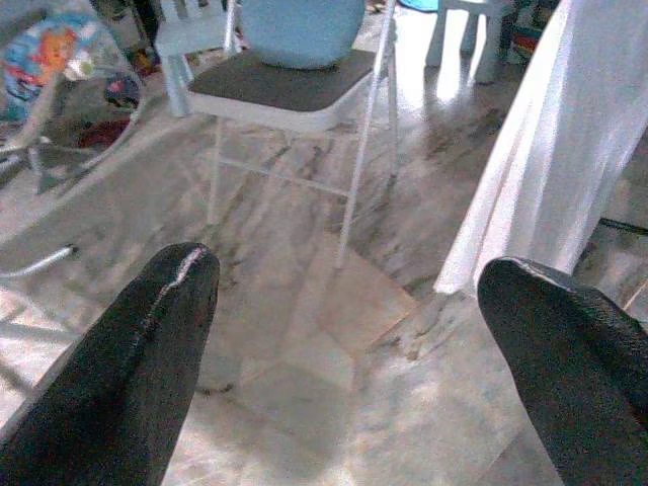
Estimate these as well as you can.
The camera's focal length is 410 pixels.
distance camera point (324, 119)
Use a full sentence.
In this image, the depth of point (324, 119) is roughly 30.4 inches.
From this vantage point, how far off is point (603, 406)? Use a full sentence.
From the lens, point (603, 406) is about 2.5 inches away.
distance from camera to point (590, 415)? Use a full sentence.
Looking through the camera, point (590, 415) is about 2.6 inches away.
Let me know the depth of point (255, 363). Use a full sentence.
The camera is separated from point (255, 363) by 33.5 inches.
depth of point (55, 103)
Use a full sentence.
In this image, the depth of point (55, 103) is roughly 52.2 inches.
